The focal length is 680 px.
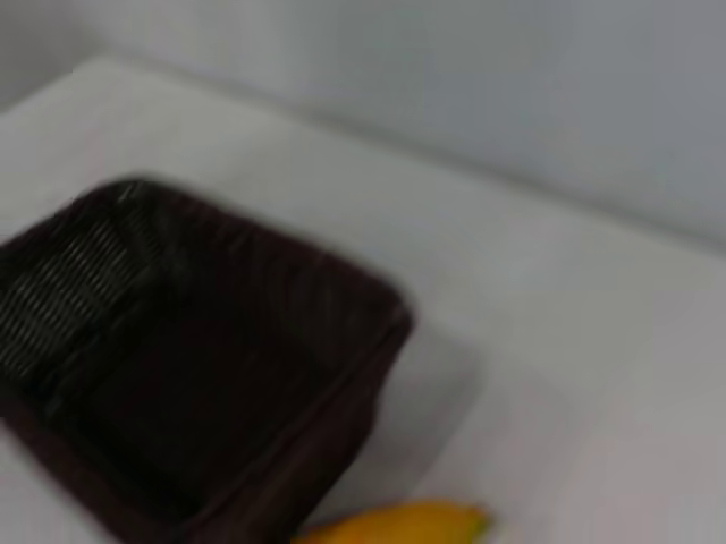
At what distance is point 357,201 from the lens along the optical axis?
2.248ft

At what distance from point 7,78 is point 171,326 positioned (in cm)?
71.3

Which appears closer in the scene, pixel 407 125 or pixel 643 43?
pixel 643 43

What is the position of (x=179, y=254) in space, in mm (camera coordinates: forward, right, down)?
(569, -158, -16)

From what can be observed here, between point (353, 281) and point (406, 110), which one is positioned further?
point (406, 110)

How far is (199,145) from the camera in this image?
79.6 cm

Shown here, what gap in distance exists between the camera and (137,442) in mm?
517

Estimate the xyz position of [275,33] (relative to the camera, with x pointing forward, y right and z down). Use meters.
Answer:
(0.714, -0.099, -0.248)

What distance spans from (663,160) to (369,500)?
1.160 feet

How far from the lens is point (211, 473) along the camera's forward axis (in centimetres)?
49.1

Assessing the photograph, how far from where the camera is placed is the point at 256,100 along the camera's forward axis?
820 mm

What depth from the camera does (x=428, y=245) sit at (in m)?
0.629

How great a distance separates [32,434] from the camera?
1.320ft

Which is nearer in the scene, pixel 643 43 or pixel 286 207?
pixel 643 43

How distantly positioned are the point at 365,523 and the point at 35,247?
30.6 centimetres

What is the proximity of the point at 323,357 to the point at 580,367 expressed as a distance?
0.194 meters

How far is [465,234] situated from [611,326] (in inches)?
6.22

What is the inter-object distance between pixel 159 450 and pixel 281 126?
16.56 inches

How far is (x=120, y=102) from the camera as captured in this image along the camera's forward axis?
89.5 cm

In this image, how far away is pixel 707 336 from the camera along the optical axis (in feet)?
1.716

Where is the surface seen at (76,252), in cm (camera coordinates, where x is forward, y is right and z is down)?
(52.8, -22.4, -1.6)
